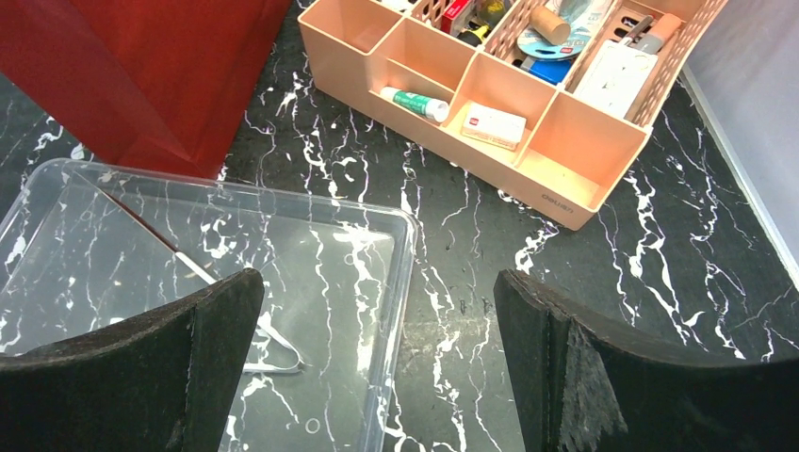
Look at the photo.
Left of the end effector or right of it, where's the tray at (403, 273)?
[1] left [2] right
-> 2
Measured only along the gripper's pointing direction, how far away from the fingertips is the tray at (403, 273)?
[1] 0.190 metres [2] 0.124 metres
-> 2
